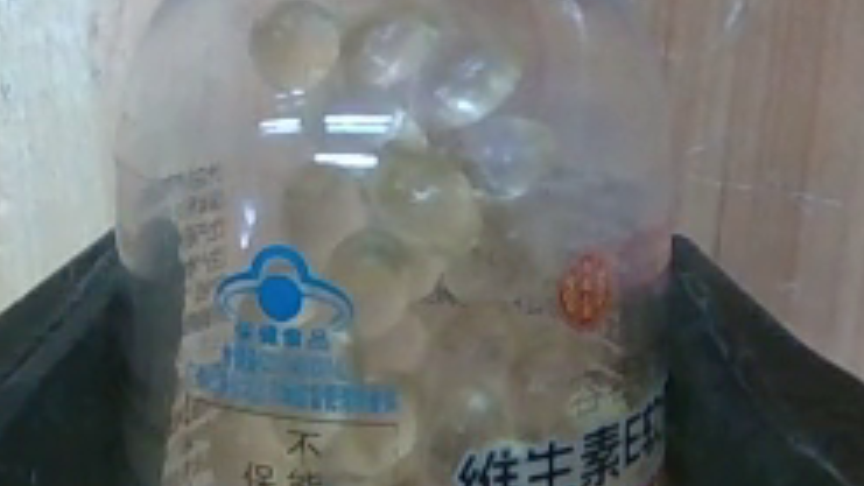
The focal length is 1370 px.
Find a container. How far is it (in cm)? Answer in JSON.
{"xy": [397, 194], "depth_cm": 10.5}
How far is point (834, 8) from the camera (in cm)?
18.0
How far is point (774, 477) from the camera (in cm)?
8.4
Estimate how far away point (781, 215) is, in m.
0.190
